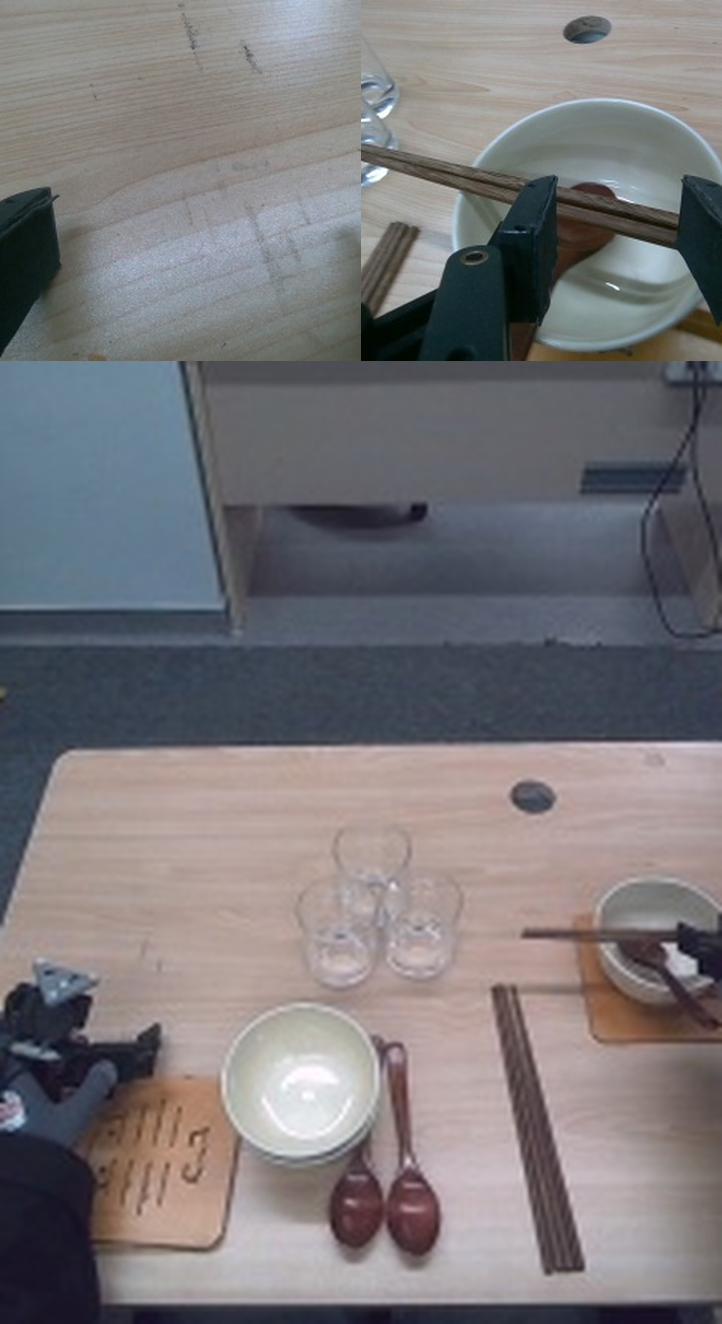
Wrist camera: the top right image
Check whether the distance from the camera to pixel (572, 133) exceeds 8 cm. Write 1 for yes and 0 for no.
1
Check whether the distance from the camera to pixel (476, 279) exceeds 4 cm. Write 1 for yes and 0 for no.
1
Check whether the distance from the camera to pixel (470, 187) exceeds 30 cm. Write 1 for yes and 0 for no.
0
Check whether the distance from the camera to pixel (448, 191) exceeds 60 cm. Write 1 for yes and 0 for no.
0
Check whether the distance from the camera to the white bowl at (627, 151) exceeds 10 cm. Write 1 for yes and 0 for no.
1
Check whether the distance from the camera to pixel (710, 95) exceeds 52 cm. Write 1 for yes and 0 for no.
0
